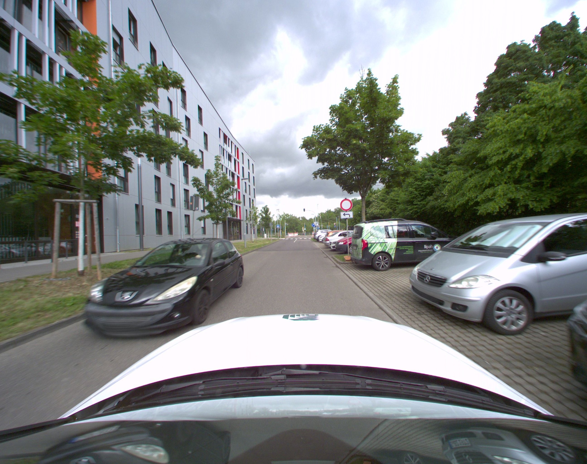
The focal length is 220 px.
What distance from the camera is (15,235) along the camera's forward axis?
1233 cm

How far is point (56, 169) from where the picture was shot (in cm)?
503

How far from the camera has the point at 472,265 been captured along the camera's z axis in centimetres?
336

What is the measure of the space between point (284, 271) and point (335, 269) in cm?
209

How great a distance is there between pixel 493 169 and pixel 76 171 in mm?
15835

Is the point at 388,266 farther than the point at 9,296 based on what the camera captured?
Yes

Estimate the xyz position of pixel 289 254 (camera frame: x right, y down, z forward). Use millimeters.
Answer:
(-593, 1617, 15339)

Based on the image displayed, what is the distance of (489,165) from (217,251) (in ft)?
43.8

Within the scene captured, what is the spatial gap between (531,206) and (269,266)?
11684 mm

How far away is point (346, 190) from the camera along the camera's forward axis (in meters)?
12.9

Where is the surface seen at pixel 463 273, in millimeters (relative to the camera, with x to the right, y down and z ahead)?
(2543, 653, 3372)

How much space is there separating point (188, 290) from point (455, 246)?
204 inches

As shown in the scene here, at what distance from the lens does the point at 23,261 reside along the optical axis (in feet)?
28.6

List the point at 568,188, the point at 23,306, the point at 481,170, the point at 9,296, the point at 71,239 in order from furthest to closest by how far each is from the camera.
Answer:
the point at 481,170 > the point at 71,239 > the point at 568,188 > the point at 9,296 > the point at 23,306

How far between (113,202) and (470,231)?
17.6m

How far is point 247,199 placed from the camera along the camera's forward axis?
152 ft

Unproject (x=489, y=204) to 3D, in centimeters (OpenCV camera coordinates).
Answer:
(845, -113, 965)

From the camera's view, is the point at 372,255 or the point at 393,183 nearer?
the point at 372,255

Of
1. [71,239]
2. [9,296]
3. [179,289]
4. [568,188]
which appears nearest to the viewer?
[179,289]

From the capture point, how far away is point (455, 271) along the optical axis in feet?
11.3

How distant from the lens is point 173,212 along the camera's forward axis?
2196 cm

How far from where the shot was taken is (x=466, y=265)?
344 centimetres

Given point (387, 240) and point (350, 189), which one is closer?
point (387, 240)
